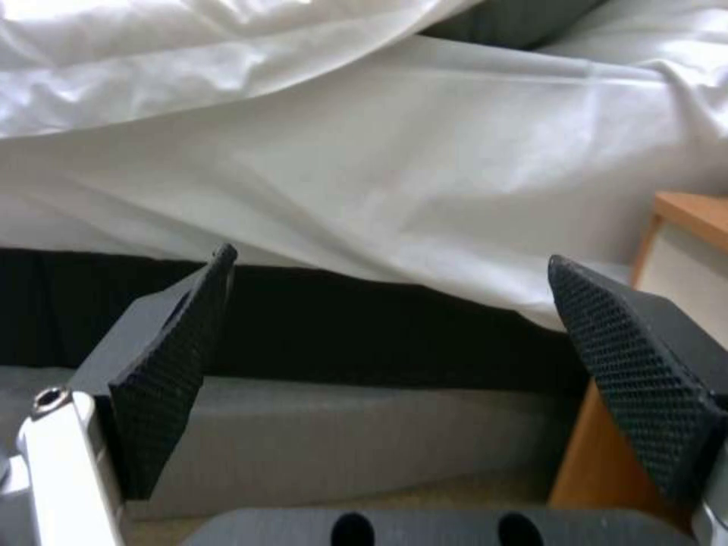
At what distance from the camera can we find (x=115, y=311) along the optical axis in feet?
1.451

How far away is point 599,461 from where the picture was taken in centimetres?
51.7

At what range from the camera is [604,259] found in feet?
1.423
